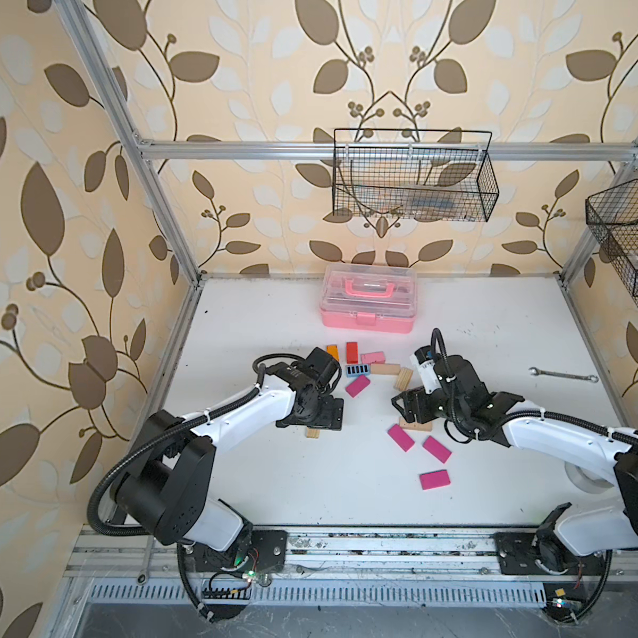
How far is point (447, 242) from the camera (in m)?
1.18
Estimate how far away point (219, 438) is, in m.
0.47
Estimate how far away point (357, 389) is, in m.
0.98
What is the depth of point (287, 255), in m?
1.21
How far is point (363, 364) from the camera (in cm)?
101.6
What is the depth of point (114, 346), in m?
0.88
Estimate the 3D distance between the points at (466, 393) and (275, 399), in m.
0.32
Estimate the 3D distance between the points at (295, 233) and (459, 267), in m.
0.52
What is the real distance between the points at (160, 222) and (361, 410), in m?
0.75
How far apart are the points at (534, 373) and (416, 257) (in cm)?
47.7
